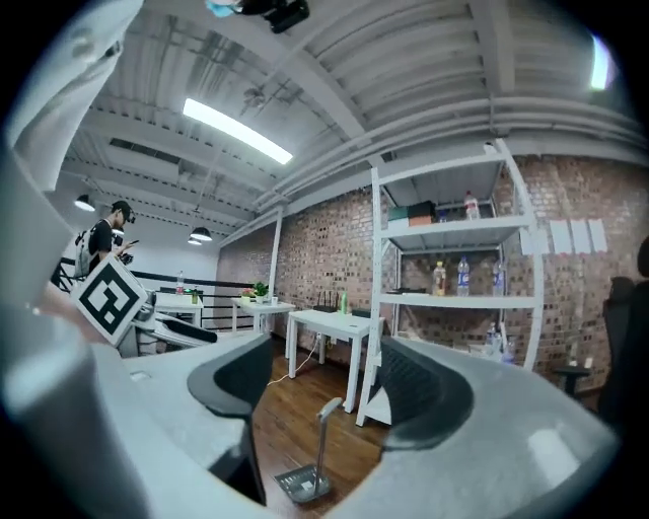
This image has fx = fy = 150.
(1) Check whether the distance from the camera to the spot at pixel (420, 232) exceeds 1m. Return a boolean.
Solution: false
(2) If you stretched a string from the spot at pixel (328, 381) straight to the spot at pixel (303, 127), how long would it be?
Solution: Around 2.93m.
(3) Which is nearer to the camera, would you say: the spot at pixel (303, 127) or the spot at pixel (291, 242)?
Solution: the spot at pixel (303, 127)
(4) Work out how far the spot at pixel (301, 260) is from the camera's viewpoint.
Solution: The depth is 2.39m.
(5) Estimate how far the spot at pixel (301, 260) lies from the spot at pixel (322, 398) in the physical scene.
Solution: They're about 1.83m apart.
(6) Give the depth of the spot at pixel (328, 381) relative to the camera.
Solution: Somewhere near 1.37m.
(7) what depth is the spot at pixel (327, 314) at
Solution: I'd estimate 1.53m.
